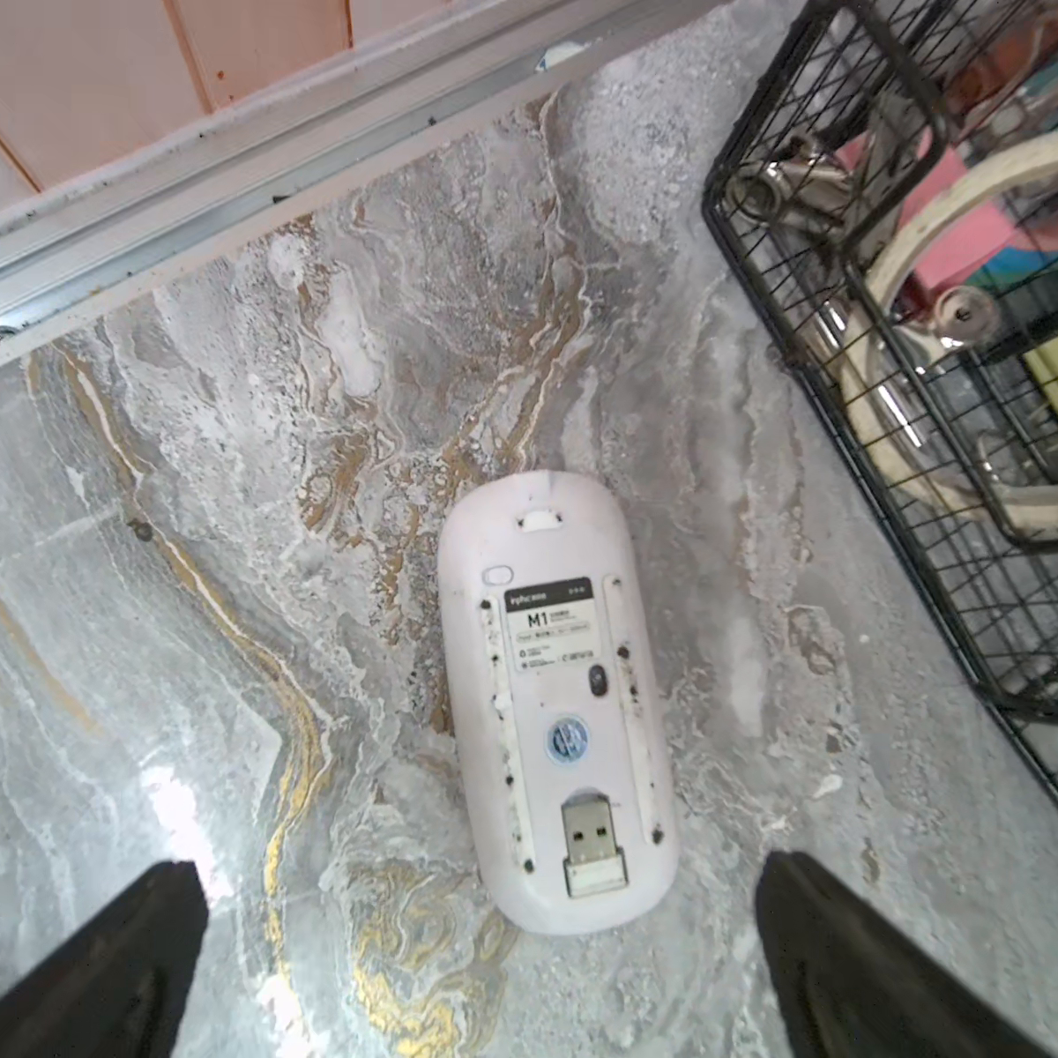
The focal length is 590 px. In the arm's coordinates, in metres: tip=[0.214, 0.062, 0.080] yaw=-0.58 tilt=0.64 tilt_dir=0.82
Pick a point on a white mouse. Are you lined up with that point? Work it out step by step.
White mouse: at (544, 629)
Going straight down, the gripper lands at: (448, 777)
Error right in the picture ≈ 0.021 m
Error up in the picture ≈ 0.037 m
Picture right, in the arm's axes = (cos(yaw), sin(yaw)) = (cos(-0.58), sin(-0.58)) = (0.836, -0.548)
Picture up, in the arm's axes = (-sin(yaw), cos(yaw)) = (0.548, 0.836)
Move = error right * picture right + error up * picture up = 0.021 * (0.836, -0.548) + 0.037 * (0.548, 0.836) = (0.038, 0.019) m
Target = tip + move = (0.214, 0.062) + (0.038, 0.019) = (0.252, 0.081) m
Length of the move = sqrt(0.038^2 + 0.019^2) = 0.042 m
Lined up (within 0.02 m)? 0.042 >= 0.02, so no
